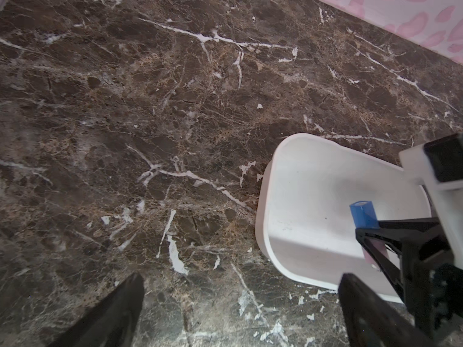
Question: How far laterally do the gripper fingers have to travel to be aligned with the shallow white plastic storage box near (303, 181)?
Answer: right 97 mm

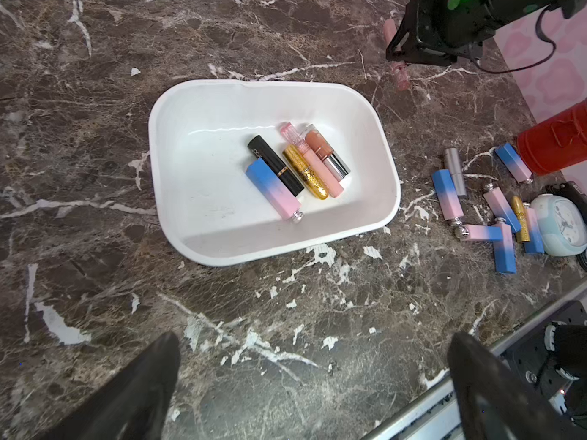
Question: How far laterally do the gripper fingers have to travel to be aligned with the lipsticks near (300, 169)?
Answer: left 17 mm

